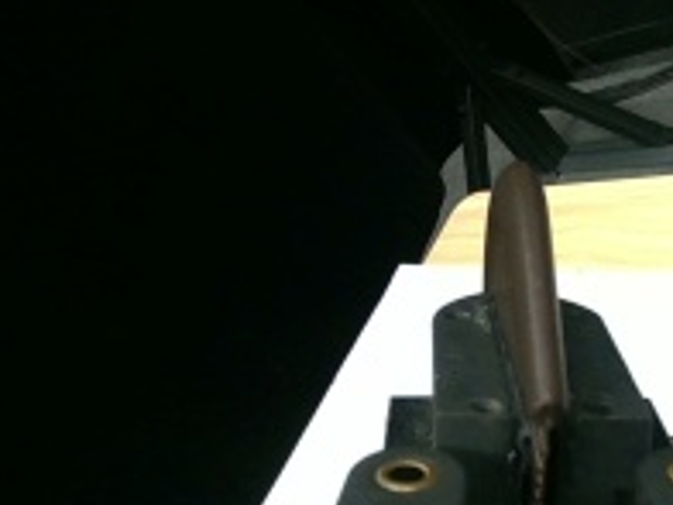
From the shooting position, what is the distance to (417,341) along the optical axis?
1.890 feet

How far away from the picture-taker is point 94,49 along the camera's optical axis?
4.026ft

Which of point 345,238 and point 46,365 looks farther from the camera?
point 345,238

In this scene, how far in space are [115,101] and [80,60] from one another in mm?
74

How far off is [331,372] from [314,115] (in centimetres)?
50.2

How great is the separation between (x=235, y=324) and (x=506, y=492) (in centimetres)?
130.9

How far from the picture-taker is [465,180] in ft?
5.672

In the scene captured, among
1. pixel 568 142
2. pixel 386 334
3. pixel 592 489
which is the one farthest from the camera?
pixel 568 142

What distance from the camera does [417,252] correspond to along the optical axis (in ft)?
5.409

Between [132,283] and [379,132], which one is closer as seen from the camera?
[132,283]

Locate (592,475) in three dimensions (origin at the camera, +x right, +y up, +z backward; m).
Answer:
(0.027, -0.024, -0.076)

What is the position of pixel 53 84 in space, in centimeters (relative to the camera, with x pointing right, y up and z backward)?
(-40.8, 24.4, -119.2)

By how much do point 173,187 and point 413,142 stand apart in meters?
0.560

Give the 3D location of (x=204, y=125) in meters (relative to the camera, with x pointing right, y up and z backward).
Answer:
(-0.217, 0.213, -1.338)

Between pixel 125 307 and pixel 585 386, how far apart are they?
1227mm

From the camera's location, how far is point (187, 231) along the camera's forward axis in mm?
1315

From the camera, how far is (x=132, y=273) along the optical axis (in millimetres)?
1259

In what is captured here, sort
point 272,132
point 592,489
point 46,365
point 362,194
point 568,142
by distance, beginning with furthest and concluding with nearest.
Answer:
point 568,142 → point 362,194 → point 272,132 → point 46,365 → point 592,489

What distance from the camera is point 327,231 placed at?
1491 mm

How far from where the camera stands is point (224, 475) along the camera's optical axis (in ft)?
4.419

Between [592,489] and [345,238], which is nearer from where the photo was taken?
[592,489]

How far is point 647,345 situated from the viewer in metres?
0.414
